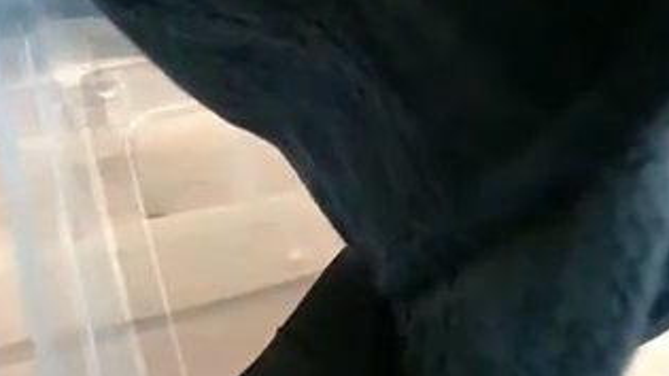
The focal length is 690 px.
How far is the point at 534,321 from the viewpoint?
68 mm

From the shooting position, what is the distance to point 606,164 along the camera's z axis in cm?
6.8

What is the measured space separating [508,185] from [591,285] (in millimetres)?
13

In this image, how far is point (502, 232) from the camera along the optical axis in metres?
0.073

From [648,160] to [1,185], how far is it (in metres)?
0.289

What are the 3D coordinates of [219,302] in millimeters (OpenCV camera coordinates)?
(-51, 51, 311)

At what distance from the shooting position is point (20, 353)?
27.5 cm

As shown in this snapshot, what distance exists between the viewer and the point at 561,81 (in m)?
0.070

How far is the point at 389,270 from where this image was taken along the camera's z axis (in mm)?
84

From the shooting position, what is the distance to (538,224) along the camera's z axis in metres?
0.070

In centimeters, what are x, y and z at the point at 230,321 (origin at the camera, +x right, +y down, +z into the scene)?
(-4.6, 5.9, 31.0)

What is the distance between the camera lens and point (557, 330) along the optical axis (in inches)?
2.62

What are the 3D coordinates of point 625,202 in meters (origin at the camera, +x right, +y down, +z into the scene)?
(0.028, 0.001, 0.067)

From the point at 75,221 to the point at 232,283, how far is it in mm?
75

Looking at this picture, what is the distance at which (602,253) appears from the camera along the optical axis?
6.7 cm
